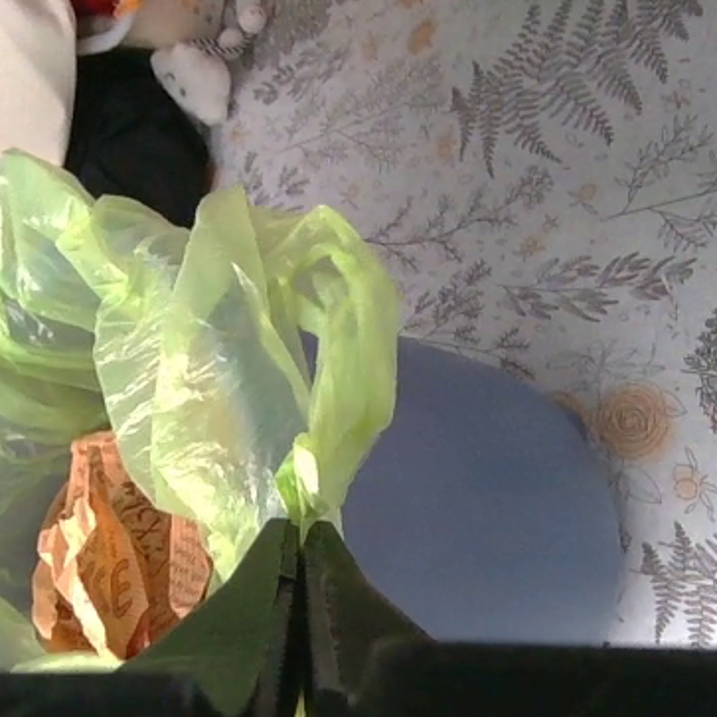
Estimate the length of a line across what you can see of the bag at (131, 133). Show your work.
Actual size ≈ 11.4 cm
Endpoints: (74, 125), (206, 145)
Size in the image = sqrt((206 - 74)^2 + (145 - 125)^2) = 134 px
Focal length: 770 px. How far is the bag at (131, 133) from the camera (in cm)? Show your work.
Distance = focal length * actual size / size in the image = 770 * 11.4 / 134 = 65.5 cm
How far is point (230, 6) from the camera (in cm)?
63.7
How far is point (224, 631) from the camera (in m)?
0.09
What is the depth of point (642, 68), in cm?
39.7
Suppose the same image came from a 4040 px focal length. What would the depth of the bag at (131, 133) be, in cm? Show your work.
Distance = focal length * actual size / size in the image = 4040 * 11.4 / 134 = 343.7 cm
